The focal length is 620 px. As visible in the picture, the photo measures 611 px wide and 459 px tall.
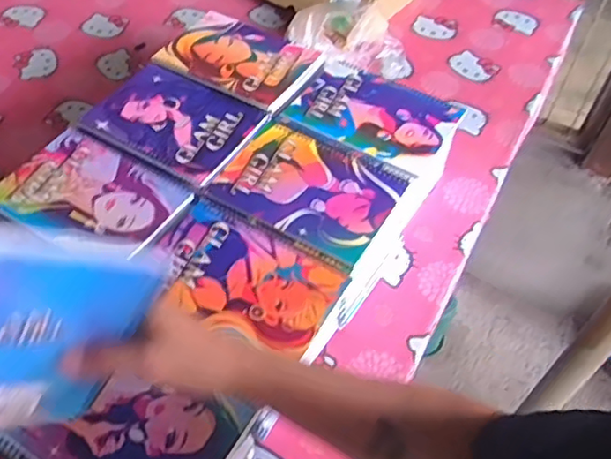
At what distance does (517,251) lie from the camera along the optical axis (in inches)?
70.76

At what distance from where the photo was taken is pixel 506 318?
1.987m

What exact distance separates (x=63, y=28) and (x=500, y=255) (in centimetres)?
131.5

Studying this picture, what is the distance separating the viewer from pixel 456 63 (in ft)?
3.684

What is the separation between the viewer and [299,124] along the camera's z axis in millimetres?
806

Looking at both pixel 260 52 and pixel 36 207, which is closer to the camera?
pixel 36 207

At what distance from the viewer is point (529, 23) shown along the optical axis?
1249mm

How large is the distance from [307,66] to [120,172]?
0.324 meters

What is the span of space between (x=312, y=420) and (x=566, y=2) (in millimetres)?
1256

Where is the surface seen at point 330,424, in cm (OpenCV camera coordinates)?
(1.7, 14.2, 45.8)

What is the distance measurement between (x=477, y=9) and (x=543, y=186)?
20.87 inches

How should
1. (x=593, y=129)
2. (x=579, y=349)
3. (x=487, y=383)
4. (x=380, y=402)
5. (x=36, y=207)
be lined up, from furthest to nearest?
(x=487, y=383), (x=593, y=129), (x=579, y=349), (x=36, y=207), (x=380, y=402)

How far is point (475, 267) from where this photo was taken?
1.911 metres

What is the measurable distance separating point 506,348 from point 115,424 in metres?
1.459

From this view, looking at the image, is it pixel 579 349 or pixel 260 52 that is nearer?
pixel 260 52

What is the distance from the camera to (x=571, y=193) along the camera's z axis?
1.614 m

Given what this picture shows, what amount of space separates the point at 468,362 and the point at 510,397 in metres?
0.141

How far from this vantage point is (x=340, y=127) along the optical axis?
0.810 m

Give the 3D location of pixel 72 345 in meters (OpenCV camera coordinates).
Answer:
(-0.149, 0.075, 0.386)

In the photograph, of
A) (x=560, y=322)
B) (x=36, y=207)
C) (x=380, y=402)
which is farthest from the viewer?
(x=560, y=322)

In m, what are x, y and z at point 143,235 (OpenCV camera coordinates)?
(-0.180, 0.006, 0.672)

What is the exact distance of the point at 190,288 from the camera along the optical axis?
24.73 inches

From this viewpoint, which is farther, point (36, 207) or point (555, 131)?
point (555, 131)
